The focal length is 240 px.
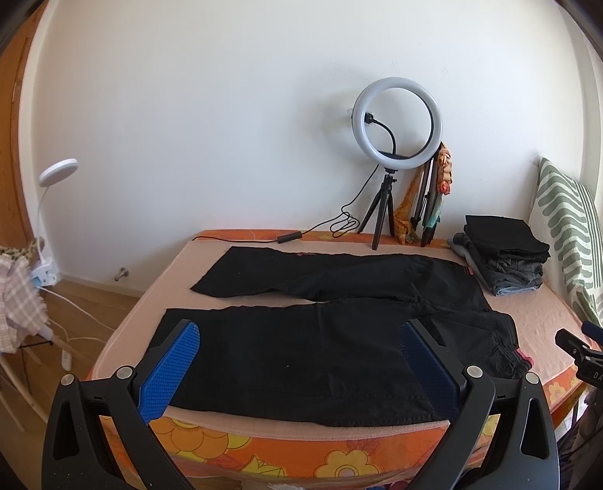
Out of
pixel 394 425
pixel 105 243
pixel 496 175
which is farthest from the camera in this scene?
pixel 105 243

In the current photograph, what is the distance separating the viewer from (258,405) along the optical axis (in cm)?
24.5

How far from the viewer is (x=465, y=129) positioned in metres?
0.564

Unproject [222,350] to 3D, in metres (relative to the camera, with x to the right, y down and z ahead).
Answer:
(-0.118, 0.157, 0.322)

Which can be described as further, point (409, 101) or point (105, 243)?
point (105, 243)

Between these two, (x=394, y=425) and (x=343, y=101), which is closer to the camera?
(x=394, y=425)

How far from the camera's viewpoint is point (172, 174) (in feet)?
2.229

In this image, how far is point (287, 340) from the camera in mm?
347

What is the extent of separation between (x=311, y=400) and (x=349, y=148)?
61.2cm

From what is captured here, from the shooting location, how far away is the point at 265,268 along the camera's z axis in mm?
526

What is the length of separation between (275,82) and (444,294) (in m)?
0.685

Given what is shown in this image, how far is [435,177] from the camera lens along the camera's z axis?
57.7 centimetres

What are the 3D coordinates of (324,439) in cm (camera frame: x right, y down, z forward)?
(2.8, 22.5, 21.0)

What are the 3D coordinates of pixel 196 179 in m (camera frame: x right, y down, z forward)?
(-0.331, -0.209, 0.686)

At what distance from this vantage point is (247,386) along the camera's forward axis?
10.59 inches

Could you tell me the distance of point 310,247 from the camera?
64.3 cm

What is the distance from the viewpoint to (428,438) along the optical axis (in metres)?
0.193

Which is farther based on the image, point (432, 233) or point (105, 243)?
point (105, 243)

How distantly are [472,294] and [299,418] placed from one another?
0.448 meters

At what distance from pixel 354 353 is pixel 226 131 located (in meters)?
0.648

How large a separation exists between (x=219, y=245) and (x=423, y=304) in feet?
1.757

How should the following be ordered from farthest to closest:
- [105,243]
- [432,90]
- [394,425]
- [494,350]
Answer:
[105,243] > [432,90] > [494,350] > [394,425]

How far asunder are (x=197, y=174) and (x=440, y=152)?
718 millimetres
